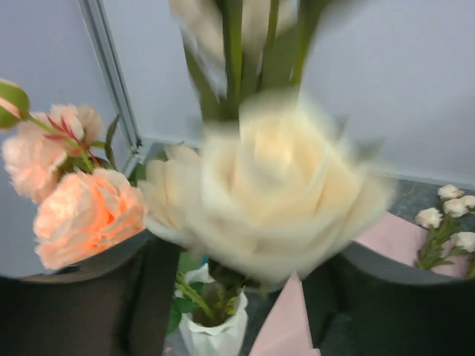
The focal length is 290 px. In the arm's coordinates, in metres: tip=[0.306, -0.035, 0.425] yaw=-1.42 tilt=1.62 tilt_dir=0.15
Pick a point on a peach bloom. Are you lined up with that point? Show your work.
Peach bloom: at (93, 211)
Going straight down, the gripper lands at: (228, 320)
Offset right in the image ≈ -0.084 m
Offset up in the image ≈ 0.014 m
Image right, in the arm's axes = (cos(yaw), sin(yaw)) = (cos(-1.42), sin(-1.42)) = (0.150, -0.989)
Image up, in the arm's axes = (-sin(yaw), cos(yaw)) = (0.989, 0.150)
Move = offset right * image right + offset up * image up = -0.084 * (0.150, -0.989) + 0.014 * (0.989, 0.150) = (0.001, 0.085) m
New position = tip + move = (0.306, -0.035) + (0.001, 0.085) = (0.307, 0.050) m
Distance to move = sqrt(0.001^2 + 0.085^2) = 0.085 m
Lined up (within 0.02 m)? 0.085 >= 0.02, so no
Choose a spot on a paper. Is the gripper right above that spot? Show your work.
Paper: at (284, 334)
Going straight down, the gripper lands at: (228, 320)
Offset right in the image ≈ 0.094 m
Offset up in the image ≈ 0.040 m, after correcting for the viewing angle (in raw pixels, the point is below the landing spot)
Image right, in the arm's axes = (cos(yaw), sin(yaw)) = (cos(-1.42), sin(-1.42)) = (0.150, -0.989)
Image up, in the arm's axes = (-sin(yaw), cos(yaw)) = (0.989, 0.150)
Move = offset right * image right + offset up * image up = 0.094 * (0.150, -0.989) + 0.040 * (0.989, 0.150) = (0.054, -0.087) m
New position = tip + move = (0.306, -0.035) + (0.054, -0.087) = (0.360, -0.122) m
Distance to move = sqrt(0.054^2 + (-0.087)^2) = 0.102 m
Lined up (within 0.02 m)? 0.102 >= 0.02, so no
